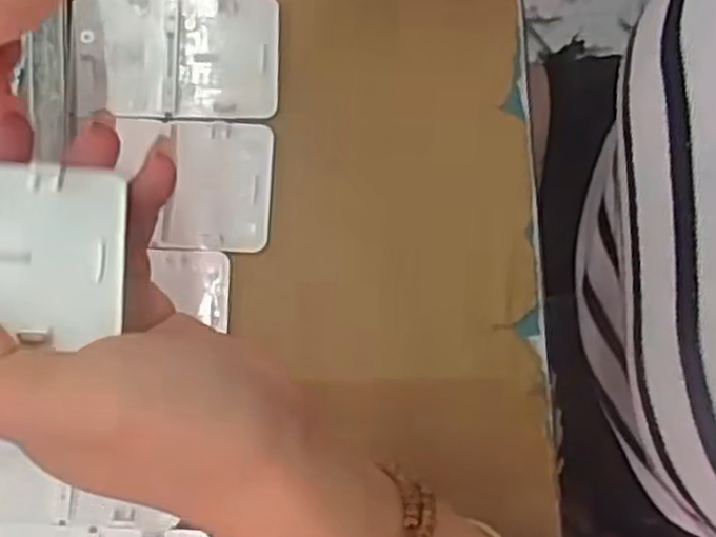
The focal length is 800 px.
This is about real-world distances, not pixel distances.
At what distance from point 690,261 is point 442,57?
0.143 metres

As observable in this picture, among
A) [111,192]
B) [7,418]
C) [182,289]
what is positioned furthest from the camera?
[182,289]

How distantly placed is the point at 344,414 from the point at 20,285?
141 millimetres

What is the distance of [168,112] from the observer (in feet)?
1.044

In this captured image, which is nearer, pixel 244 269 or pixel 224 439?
pixel 224 439

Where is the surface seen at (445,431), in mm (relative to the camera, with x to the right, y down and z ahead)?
(32, 62, 309)

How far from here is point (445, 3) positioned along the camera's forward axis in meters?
0.346

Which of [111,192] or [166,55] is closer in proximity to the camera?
[111,192]

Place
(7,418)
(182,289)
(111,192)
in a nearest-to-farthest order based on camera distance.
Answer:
(7,418) → (111,192) → (182,289)

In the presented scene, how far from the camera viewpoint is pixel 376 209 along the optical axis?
32.5cm

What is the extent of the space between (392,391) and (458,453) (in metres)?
0.034

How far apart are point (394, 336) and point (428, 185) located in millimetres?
64

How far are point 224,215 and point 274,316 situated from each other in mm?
45

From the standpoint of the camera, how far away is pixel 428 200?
328 millimetres

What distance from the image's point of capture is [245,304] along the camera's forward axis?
0.307m

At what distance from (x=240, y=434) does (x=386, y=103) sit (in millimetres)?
181

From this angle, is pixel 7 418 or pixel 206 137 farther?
pixel 206 137

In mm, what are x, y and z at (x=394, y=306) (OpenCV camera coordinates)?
(13, 15, 317)

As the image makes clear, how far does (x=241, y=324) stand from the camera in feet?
1.000

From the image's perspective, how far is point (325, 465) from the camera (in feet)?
0.701

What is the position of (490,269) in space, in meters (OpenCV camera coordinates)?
(0.051, 0.000, 0.324)

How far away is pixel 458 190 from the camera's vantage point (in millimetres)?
330

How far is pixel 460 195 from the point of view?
0.330 m
